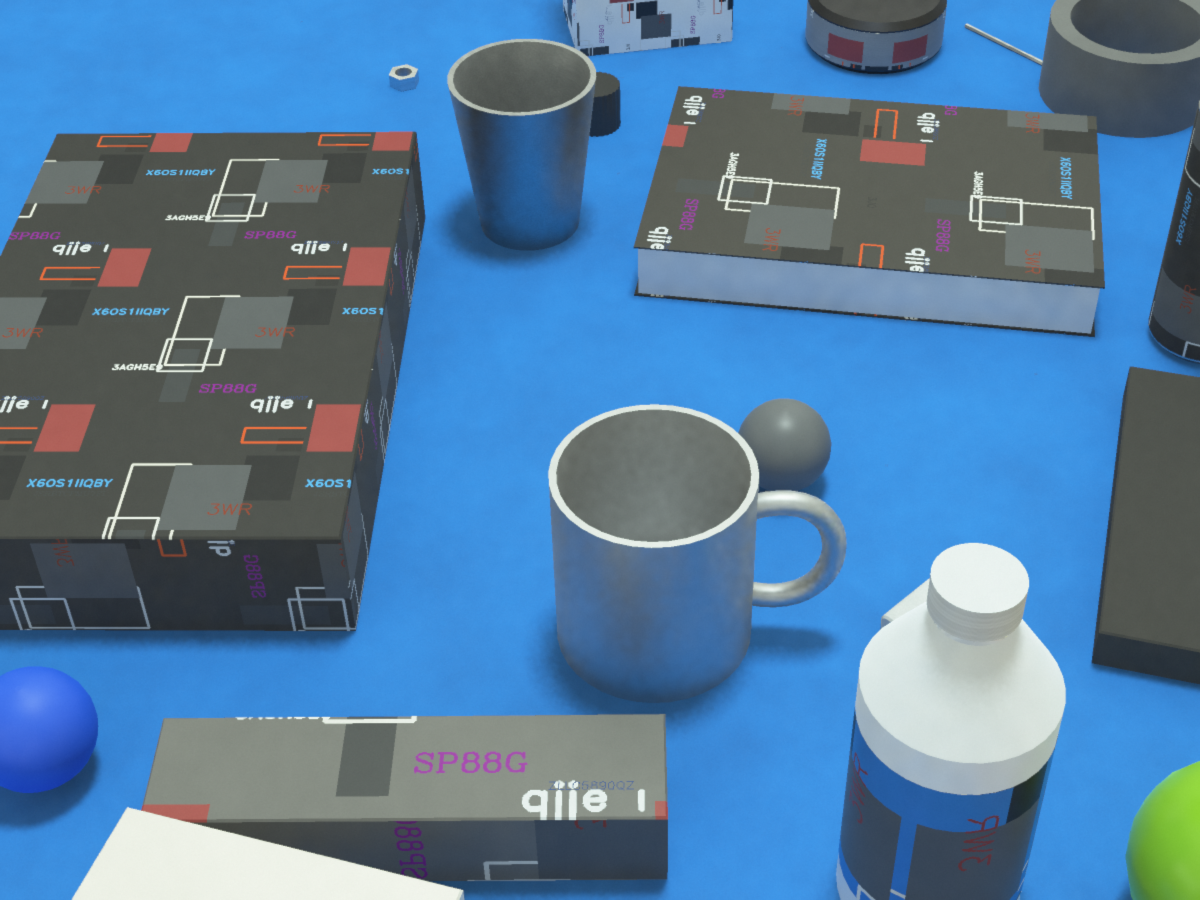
Input: Measure how far the nut at (404, 78) and the mug at (675, 589) are from each other.
[1] 242 mm
[2] 1073 mm
[3] 115 mm
[4] 509 mm
Output: 4
Input: Depth comparison between the nut at (404, 78) and the mug at (675, 589): which is farther?
[1] the nut
[2] the mug
Output: 1
Input: Work out how far the can at (875, 33) is from the camera's viewpoint.
[1] 1069 mm
[2] 1954 mm
[3] 585 mm
Output: 1
Input: What's the camera depth reading for the spot at (608, 134)?
[1] 1047 mm
[2] 669 mm
Output: 1
Input: Let me know the depth of the ball at (787, 443).
[1] 270 mm
[2] 461 mm
[3] 789 mm
Output: 3
Input: Can you tell how far the spot at (985, 58) is from the camera?
[1] 702 mm
[2] 1103 mm
Output: 2
